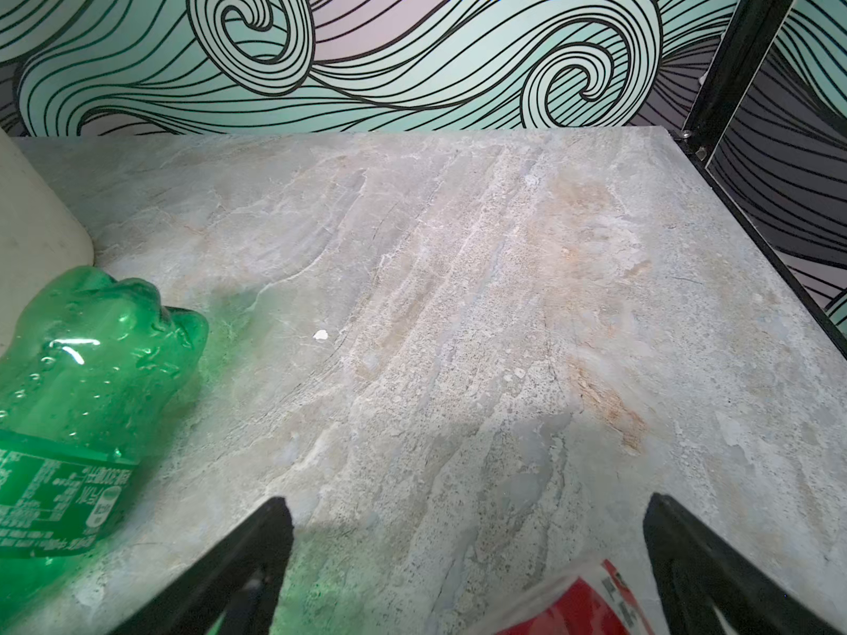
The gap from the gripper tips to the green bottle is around 0.15 metres.
